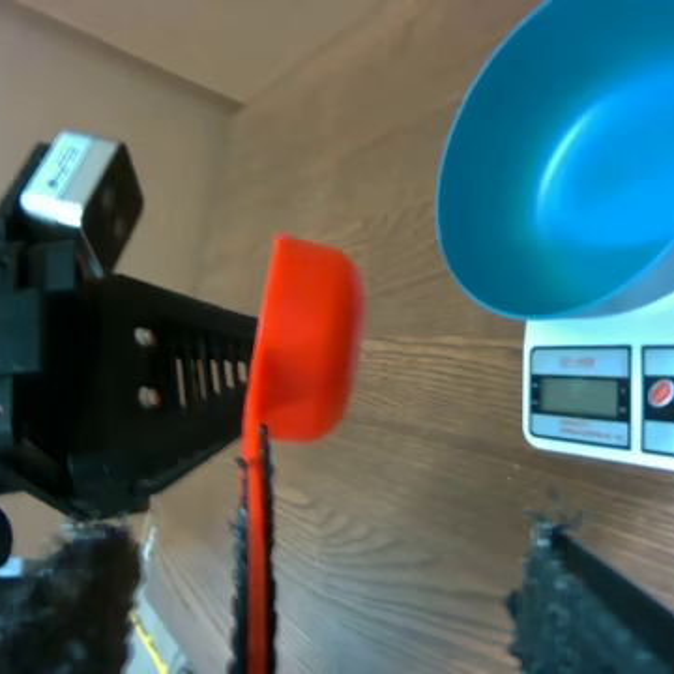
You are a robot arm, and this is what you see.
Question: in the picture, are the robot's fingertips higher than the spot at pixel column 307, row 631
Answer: yes

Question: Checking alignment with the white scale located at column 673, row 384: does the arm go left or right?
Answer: right

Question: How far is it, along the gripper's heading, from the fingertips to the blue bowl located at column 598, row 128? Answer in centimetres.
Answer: roughly 28.6 cm

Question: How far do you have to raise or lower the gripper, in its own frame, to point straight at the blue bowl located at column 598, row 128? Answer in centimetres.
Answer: up: 3.5 cm

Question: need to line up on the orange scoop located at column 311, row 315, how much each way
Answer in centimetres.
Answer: left: 0.7 cm and up: 0.8 cm

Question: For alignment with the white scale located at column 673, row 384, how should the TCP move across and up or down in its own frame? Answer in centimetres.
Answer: right: 16.7 cm and down: 7.7 cm

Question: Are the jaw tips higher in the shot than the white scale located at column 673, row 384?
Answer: no

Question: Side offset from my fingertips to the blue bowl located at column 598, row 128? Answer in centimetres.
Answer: right: 14.4 cm

